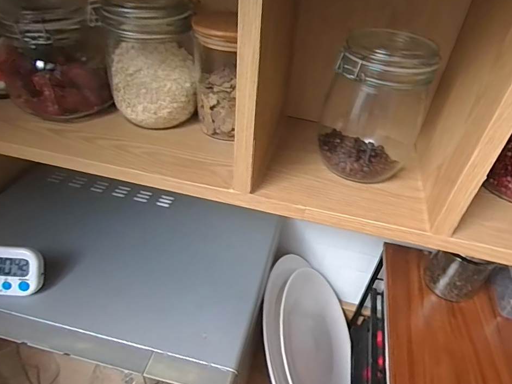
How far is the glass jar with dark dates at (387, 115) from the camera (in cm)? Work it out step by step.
Edges: (397, 30), (353, 181)
Physical size ≈ 16.9 cm
Size in the image = √((397 − 353)² + (181 − 30)²) = 157 px
Focal length ≈ 360 px
Depth = focal length × physical size ÷ size in the image = 360 × 16.9 ÷ 157 = 38.8 cm
